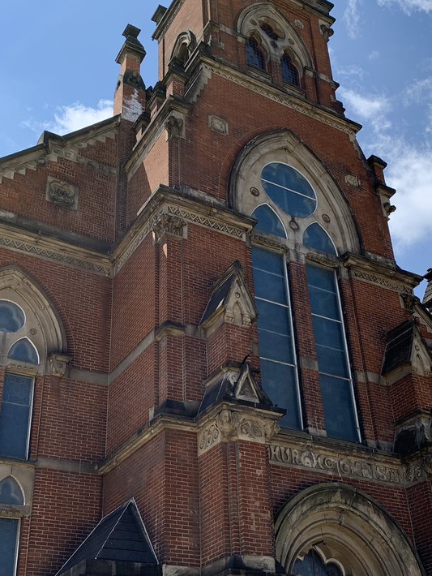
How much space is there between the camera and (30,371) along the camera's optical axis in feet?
47.2

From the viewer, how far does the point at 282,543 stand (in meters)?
11.8

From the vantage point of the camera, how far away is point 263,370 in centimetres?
1405

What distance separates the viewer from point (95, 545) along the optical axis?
12001 mm

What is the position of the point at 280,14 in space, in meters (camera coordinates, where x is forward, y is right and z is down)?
(20.47, 1.71, -7.18)

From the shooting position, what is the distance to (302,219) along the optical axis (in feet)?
55.5

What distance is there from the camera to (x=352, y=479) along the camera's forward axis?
13.5 meters

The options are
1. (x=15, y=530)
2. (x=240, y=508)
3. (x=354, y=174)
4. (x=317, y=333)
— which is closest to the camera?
(x=240, y=508)

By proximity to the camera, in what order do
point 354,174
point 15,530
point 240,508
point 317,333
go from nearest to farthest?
point 240,508, point 15,530, point 317,333, point 354,174

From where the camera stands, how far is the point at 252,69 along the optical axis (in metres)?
18.4

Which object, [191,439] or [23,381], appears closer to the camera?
[191,439]

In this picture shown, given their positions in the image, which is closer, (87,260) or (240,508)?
(240,508)

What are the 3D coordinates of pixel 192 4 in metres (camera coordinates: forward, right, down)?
(19.95, -0.59, -7.22)

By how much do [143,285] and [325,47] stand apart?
1041 cm

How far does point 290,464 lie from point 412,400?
3.40 m

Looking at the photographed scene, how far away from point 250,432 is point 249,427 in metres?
0.08

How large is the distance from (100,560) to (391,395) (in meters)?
7.37

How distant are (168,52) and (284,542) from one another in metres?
14.1

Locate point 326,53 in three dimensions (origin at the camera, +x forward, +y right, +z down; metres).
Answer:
(21.12, 3.01, -6.36)

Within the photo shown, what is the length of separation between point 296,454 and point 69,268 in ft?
20.3

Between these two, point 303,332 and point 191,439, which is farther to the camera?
point 303,332

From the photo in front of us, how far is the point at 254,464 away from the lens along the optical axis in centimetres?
1120

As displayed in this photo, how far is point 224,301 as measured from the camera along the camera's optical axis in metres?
12.7
